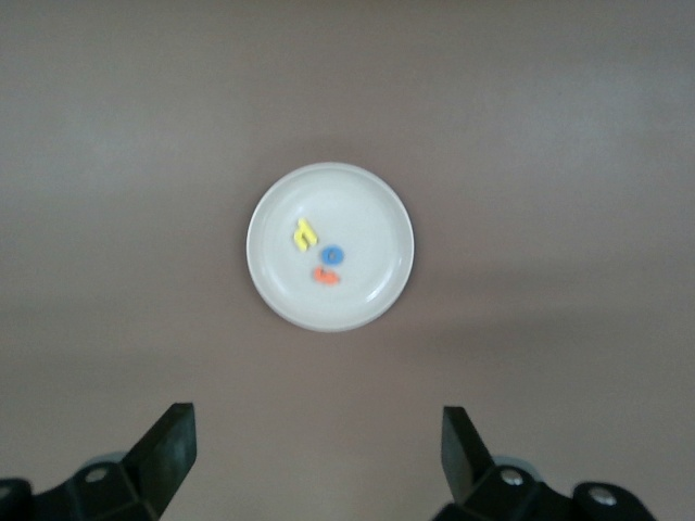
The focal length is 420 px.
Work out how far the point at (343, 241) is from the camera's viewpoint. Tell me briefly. That's 20.3 inches.
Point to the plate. (369, 217)
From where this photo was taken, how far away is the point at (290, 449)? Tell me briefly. It's 22.1 inches away.
